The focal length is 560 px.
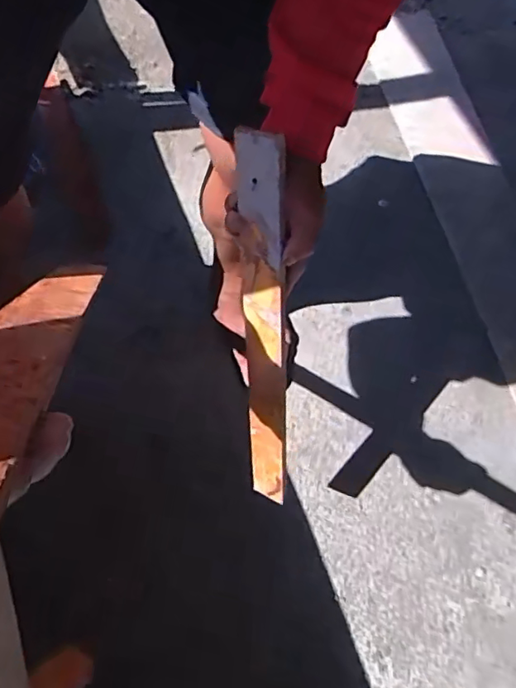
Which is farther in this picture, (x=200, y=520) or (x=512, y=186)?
(x=512, y=186)

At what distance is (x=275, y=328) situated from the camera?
0.531m

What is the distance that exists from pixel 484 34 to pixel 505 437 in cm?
128.8

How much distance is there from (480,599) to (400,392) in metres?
0.329

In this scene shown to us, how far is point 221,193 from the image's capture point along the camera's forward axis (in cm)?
72.1

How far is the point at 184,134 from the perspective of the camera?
1138mm

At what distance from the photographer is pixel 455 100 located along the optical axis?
4.088 ft

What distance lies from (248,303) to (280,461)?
0.209 metres

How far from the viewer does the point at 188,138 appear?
1130 millimetres

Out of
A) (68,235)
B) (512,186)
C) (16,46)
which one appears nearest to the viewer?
(16,46)

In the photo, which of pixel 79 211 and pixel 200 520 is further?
pixel 79 211

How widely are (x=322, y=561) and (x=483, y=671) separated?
25.1 centimetres

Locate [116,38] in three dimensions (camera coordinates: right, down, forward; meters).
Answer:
(-0.334, -0.718, 1.265)

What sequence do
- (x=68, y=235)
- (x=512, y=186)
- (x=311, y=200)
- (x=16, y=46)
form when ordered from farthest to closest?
(x=512, y=186), (x=68, y=235), (x=16, y=46), (x=311, y=200)

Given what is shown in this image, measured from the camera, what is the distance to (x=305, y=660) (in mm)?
781

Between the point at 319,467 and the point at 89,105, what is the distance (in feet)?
3.039

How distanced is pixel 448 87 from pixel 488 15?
21.08 inches

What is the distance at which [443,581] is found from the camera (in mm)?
830

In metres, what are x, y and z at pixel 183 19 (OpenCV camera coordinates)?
(-0.083, -0.359, 0.593)

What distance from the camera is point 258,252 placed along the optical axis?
0.489 m

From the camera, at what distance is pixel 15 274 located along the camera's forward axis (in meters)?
0.814

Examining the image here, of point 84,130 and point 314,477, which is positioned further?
point 84,130

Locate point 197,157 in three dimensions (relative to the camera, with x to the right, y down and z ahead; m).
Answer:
(-0.124, -0.380, 1.110)
